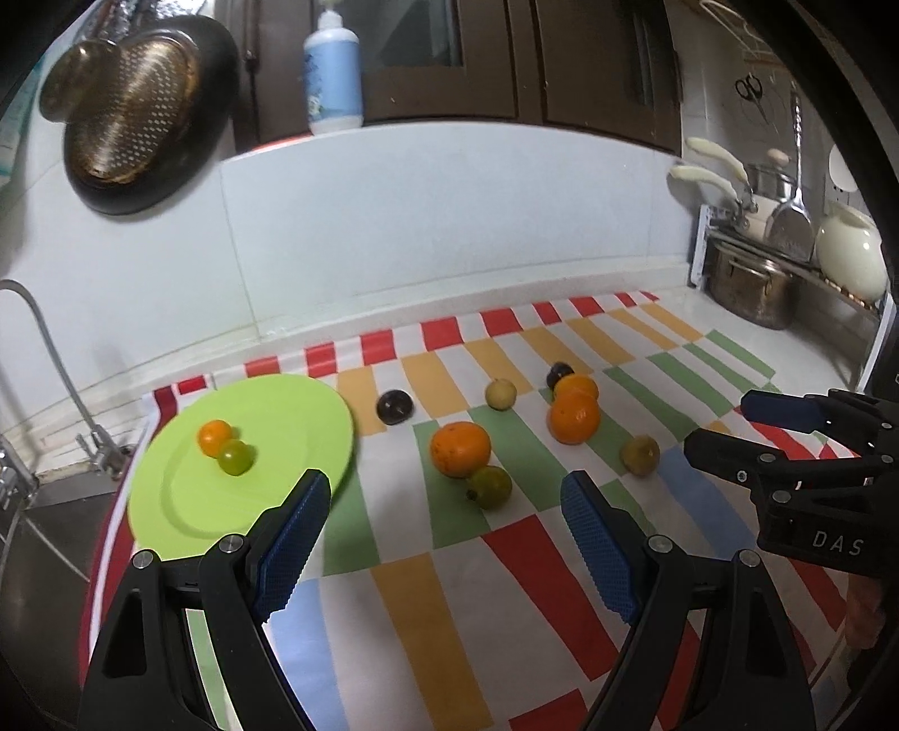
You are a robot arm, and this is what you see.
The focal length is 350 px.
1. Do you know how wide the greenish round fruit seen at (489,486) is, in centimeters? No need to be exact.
approximately 3 centimeters
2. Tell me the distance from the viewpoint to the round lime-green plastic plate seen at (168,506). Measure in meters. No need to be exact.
approximately 0.20 meters
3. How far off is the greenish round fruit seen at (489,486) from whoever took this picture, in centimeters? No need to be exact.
approximately 20 centimeters
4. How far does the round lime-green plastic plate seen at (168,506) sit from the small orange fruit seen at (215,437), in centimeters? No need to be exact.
approximately 7 centimeters
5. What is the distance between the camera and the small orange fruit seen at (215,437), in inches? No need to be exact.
approximately 9 inches
